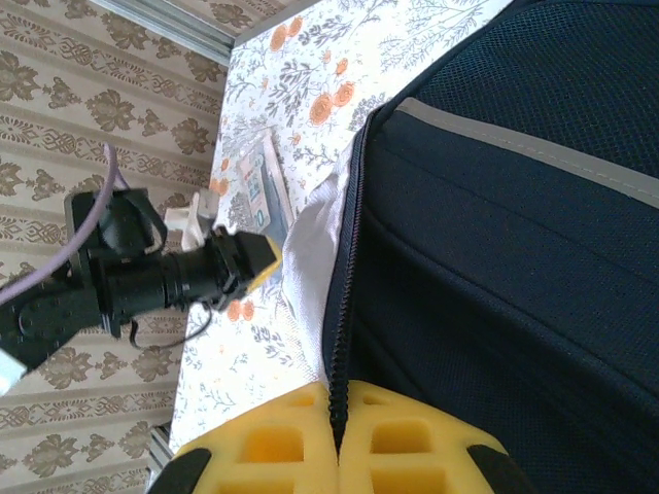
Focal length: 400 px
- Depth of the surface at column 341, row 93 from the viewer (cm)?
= 47.5
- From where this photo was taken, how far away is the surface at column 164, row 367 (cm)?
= 75.0
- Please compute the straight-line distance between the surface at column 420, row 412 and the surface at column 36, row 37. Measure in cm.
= 75.3
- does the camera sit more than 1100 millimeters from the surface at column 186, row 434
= no
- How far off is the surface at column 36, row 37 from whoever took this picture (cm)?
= 57.9
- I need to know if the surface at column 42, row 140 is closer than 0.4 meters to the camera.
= no
